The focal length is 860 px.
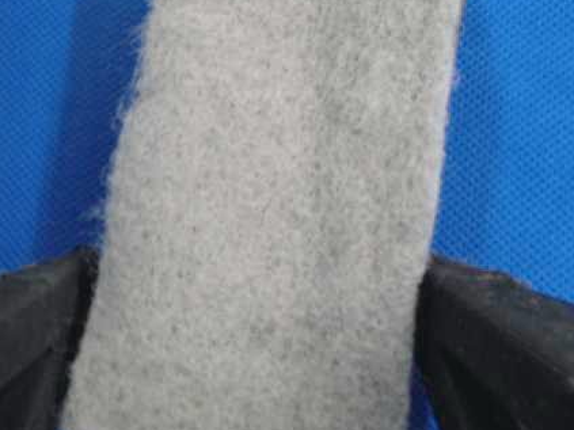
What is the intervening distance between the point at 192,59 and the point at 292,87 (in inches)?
0.66

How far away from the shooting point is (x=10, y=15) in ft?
0.612

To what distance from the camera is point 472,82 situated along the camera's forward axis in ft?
0.567

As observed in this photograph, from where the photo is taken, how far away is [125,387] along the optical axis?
13.5cm

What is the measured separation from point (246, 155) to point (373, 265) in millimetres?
26

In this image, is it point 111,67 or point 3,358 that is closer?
point 3,358

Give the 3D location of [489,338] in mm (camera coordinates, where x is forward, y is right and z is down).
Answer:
(118, 27, 17)

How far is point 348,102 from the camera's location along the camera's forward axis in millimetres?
136

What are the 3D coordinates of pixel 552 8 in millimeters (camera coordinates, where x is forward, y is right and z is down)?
(172, 52, -40)

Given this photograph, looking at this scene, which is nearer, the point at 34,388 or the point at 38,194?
the point at 34,388

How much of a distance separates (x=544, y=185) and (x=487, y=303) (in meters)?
0.052

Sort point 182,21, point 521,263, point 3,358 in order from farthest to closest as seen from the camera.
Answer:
point 521,263 > point 182,21 > point 3,358

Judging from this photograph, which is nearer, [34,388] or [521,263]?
[34,388]

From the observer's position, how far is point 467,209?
17.0 cm

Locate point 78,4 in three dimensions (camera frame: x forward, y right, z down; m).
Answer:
(0.186, -0.045, -0.046)

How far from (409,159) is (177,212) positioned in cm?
3.7

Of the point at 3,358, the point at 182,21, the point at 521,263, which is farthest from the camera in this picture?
the point at 521,263

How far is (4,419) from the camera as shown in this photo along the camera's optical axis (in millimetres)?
132

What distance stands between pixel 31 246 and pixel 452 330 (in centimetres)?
9.2

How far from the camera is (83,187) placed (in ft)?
0.595

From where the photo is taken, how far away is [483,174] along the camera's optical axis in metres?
0.171

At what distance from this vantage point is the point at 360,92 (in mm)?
136
